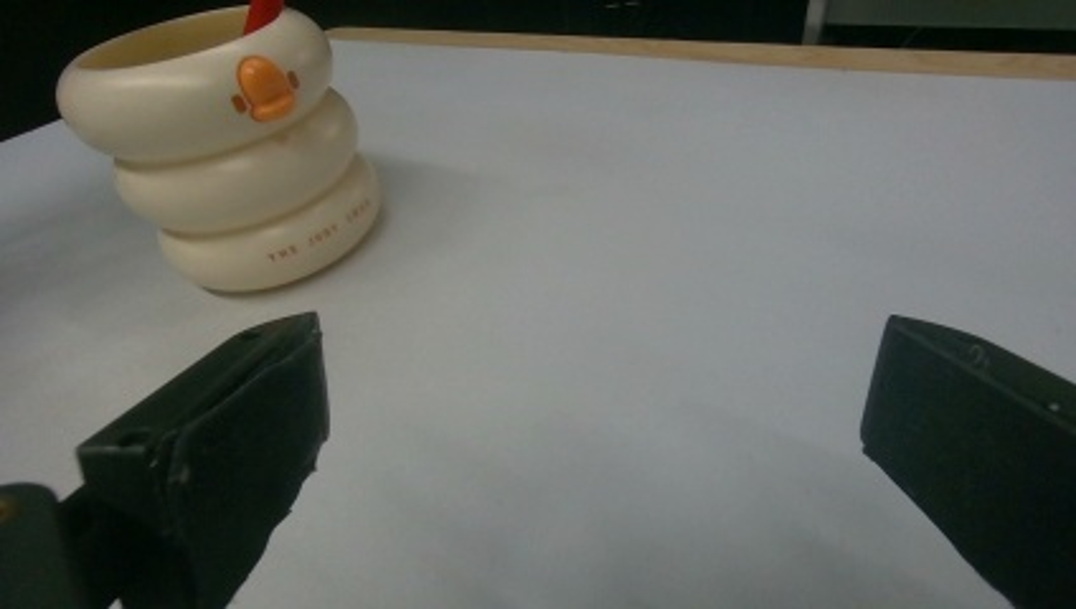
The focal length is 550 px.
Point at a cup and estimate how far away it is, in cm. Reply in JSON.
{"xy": [255, 163], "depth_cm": 21.2}
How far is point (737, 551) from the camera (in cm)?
13.8
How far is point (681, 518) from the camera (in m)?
0.147
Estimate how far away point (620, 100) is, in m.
0.351
